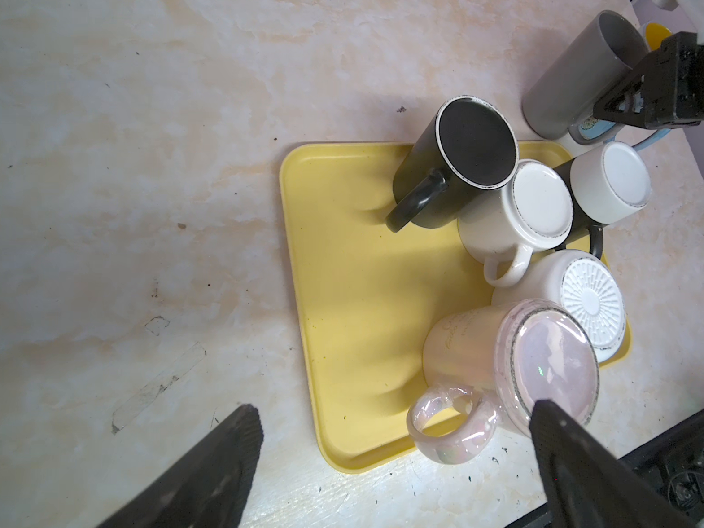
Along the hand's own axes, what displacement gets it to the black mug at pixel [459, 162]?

right 2.1 in, then up 1.6 in, then forward 6.9 in

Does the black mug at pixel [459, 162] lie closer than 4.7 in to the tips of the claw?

no

